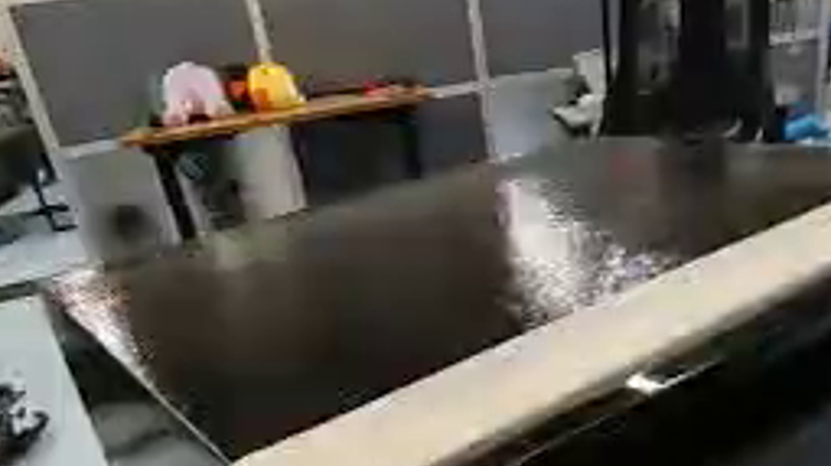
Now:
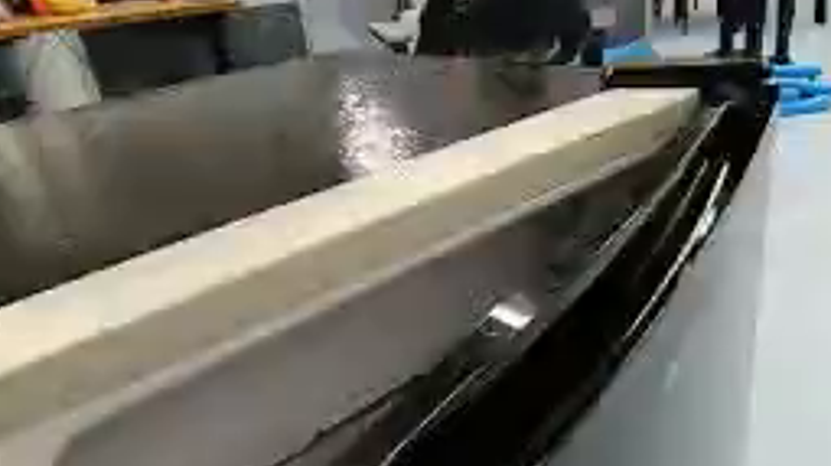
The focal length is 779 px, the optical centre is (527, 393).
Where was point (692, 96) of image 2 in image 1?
out of view
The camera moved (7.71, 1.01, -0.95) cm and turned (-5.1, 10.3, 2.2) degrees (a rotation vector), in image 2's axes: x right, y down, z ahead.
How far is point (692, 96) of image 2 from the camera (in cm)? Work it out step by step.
Same point in image 1: out of view, so can't triangulate
Depth by eye ≈ 45.8 cm
